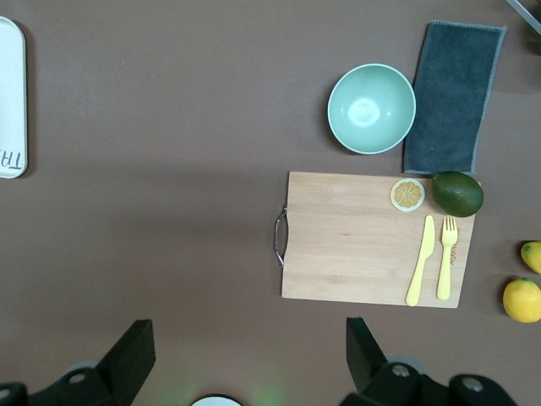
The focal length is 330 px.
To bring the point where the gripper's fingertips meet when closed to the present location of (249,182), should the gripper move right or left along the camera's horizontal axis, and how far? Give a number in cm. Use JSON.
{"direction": "left", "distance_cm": 2.9}

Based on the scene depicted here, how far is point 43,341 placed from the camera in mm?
659

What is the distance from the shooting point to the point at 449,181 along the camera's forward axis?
50.9 cm

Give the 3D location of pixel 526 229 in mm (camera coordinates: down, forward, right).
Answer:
(45, 579, 454)

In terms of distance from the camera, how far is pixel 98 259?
0.618 meters

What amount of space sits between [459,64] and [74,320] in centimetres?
84.3

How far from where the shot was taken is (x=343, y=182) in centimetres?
56.4

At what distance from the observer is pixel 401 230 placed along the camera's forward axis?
577 millimetres

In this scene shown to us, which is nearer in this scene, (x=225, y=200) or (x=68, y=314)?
(x=225, y=200)

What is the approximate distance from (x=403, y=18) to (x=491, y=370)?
2.206 ft

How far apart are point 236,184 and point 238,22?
0.266 meters

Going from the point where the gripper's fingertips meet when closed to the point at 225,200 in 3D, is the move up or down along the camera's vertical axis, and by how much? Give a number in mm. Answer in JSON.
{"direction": "up", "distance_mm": 67}

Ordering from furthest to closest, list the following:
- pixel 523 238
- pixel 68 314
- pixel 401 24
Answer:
pixel 68 314, pixel 523 238, pixel 401 24

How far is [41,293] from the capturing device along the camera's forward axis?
2.091ft

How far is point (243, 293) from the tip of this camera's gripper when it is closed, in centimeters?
47.2

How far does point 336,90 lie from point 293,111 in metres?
0.079

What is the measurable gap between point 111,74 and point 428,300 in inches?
27.18

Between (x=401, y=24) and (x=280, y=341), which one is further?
(x=280, y=341)

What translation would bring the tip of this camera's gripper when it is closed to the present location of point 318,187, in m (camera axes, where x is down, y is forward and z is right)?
(-0.089, 0.403, 0.090)

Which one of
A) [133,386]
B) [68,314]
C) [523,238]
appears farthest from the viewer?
[68,314]

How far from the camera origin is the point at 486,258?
592 millimetres

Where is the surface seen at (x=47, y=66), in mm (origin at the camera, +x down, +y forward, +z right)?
(-234, 550, -382)

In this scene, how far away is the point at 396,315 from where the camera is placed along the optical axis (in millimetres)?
618

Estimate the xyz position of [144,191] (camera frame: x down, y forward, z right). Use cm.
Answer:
(-2.3, 58.8, -23.1)

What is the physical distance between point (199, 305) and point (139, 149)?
312 mm

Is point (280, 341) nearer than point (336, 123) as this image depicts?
No

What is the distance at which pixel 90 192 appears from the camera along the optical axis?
592 mm
